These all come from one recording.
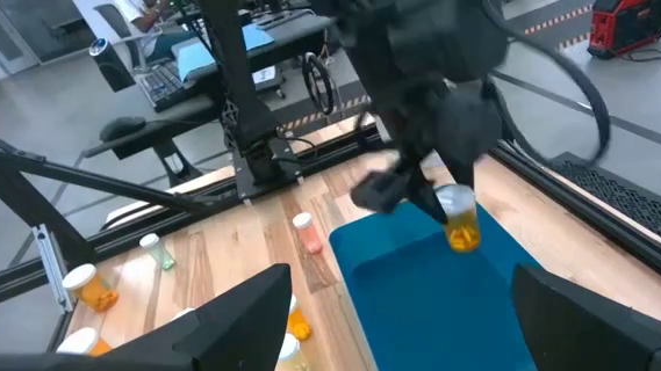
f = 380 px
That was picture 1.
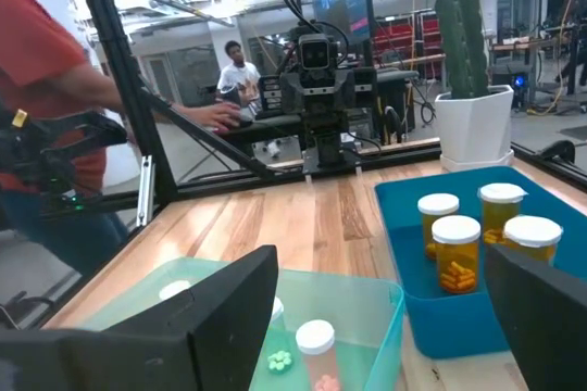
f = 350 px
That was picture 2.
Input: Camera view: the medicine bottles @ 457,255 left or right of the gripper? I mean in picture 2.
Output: Right.
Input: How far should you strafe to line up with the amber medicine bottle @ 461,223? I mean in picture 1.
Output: That's 9.6 cm to the right.
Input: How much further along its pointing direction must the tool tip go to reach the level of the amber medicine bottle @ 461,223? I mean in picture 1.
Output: Something like 28.4 cm.
